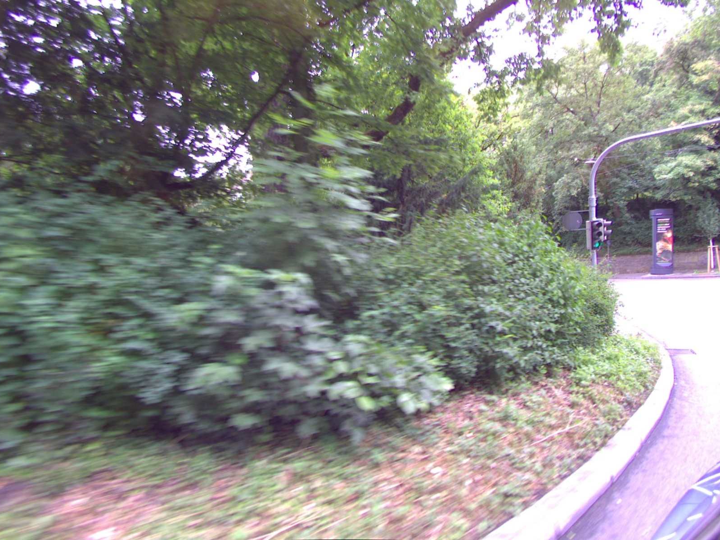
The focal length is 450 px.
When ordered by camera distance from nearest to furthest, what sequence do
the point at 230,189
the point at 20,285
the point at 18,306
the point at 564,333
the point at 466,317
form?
1. the point at 18,306
2. the point at 20,285
3. the point at 466,317
4. the point at 564,333
5. the point at 230,189

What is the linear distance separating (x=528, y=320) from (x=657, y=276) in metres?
33.2

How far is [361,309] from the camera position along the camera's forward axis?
396 cm

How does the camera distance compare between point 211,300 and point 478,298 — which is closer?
point 211,300

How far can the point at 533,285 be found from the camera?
6.04 metres

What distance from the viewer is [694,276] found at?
31.3 metres

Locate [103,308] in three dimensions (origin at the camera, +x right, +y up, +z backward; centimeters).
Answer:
(-155, -22, -265)

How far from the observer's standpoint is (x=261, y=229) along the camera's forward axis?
293 cm

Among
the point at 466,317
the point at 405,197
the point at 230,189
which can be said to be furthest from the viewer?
the point at 405,197

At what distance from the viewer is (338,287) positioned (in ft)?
13.1

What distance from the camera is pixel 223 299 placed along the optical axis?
2.78 meters

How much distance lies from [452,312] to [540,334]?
82.2 inches

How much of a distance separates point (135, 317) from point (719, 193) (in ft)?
151

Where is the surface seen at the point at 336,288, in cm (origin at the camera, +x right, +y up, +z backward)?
(-22, -17, -414)

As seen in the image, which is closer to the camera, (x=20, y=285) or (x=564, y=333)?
(x=20, y=285)

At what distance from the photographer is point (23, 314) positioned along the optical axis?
227 centimetres

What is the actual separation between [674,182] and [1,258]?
38.8 meters

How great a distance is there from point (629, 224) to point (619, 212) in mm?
1864

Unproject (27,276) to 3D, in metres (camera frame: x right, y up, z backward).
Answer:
(-1.91, -0.03, -2.51)

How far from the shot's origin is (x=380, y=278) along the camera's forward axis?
4.72m

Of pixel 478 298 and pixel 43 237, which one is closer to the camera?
pixel 43 237

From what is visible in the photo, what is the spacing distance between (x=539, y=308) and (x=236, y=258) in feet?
14.2

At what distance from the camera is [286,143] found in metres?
3.20
